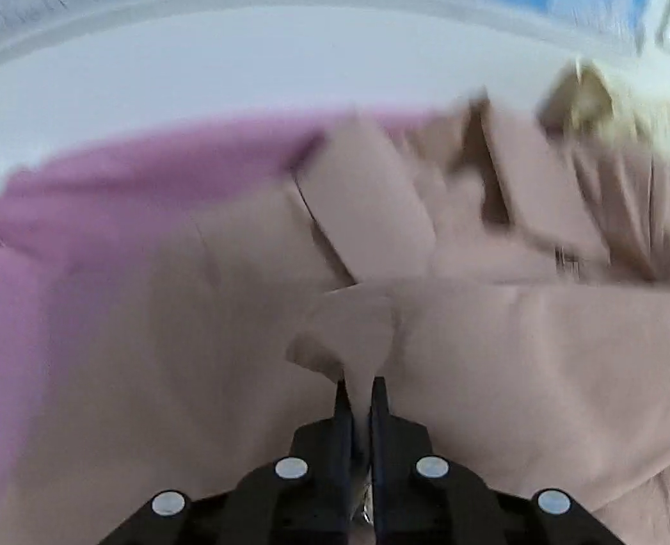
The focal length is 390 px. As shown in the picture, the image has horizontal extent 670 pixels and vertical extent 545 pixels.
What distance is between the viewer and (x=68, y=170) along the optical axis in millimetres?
240

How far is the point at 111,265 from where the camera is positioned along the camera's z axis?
0.753ft

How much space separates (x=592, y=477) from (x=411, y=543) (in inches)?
4.17

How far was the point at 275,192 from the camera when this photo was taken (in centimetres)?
21.3

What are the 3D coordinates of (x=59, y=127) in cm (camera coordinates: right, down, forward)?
(-21.1, -11.3, 23.1)

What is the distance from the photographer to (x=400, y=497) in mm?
70

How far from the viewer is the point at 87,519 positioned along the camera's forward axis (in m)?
0.123

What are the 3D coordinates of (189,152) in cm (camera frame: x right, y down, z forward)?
(-10.6, -8.7, 26.2)

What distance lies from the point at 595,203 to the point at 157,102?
1.072ft

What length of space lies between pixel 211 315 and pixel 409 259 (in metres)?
0.101

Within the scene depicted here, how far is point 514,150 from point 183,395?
10.09 inches

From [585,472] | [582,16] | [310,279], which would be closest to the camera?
[585,472]

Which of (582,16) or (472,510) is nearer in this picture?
(472,510)

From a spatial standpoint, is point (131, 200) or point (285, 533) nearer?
point (285, 533)

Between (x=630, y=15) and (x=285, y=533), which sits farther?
(x=630, y=15)

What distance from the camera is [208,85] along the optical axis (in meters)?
0.252

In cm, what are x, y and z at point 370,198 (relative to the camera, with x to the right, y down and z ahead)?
(1.9, -4.0, 21.1)

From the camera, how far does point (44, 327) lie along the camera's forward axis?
191mm

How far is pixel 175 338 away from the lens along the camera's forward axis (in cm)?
16.8

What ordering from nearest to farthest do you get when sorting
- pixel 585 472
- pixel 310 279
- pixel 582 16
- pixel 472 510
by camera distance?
pixel 472 510 → pixel 585 472 → pixel 310 279 → pixel 582 16

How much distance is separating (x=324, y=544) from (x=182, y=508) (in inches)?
1.13

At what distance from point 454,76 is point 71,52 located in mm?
299

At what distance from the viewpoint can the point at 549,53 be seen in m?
0.284
